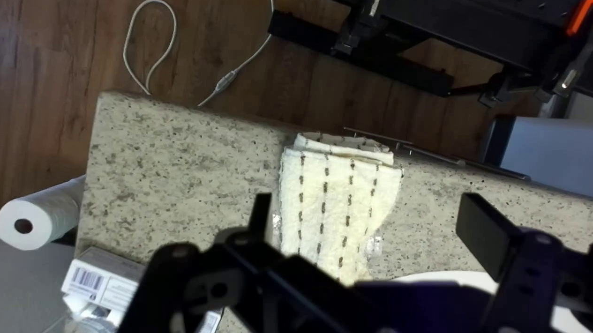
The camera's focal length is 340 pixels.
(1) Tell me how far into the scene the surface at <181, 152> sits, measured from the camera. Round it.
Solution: Approximately 32 centimeters
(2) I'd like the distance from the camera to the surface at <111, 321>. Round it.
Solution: Approximately 33 centimeters
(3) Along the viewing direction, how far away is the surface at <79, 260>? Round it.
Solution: Approximately 31 centimeters
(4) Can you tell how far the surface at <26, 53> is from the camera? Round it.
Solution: Approximately 111 centimeters
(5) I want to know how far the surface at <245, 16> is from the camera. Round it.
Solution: Approximately 111 centimeters
